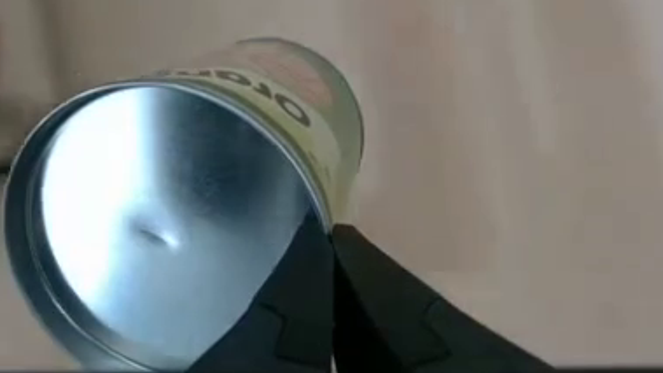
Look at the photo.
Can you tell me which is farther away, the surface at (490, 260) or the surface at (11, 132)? The surface at (490, 260)
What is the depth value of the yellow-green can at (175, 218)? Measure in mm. ~115 mm
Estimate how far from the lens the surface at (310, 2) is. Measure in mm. ~287 mm
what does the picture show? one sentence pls A wrist-camera view looking down at a silver-ended can with a yellowish printed label, with dark gripper jaws right at its edge over a light surface.
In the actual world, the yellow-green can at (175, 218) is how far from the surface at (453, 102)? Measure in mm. ~201 mm
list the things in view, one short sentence A can with a printed label, dark gripper fingers, and a pale beige surface.
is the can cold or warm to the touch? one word Unknown
